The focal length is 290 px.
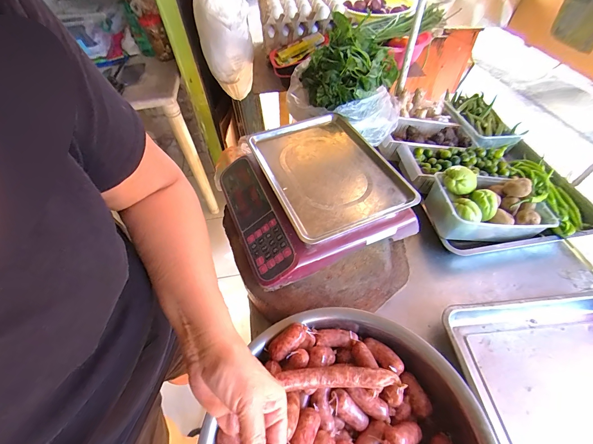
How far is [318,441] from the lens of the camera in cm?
38.7

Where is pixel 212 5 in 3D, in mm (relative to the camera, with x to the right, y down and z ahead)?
(-248, -643, 859)

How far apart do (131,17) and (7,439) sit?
156.2cm

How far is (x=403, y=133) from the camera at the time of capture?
86.0 cm

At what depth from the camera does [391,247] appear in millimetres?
596

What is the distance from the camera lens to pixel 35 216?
0.169 m

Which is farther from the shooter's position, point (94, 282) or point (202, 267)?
point (202, 267)

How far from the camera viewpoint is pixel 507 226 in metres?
0.599

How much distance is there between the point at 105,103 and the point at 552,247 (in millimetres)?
891

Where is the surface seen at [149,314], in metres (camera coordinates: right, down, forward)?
(-0.164, 0.102, 0.321)

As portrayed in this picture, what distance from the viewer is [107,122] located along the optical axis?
0.234 meters

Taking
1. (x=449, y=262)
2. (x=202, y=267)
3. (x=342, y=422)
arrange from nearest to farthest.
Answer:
(x=202, y=267) < (x=342, y=422) < (x=449, y=262)

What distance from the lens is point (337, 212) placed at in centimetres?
51.4

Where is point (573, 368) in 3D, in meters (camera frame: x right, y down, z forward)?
(0.499, 0.264, 0.521)

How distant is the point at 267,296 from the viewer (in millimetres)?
525

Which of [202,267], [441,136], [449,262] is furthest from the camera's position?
[441,136]

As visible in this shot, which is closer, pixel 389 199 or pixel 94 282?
pixel 94 282

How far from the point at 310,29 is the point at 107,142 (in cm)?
90.2

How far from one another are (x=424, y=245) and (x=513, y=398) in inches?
13.07

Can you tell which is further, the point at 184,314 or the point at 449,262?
the point at 449,262

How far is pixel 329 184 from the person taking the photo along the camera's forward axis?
568mm

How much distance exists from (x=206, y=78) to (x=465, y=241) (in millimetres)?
1207

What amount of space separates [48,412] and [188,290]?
12.8cm
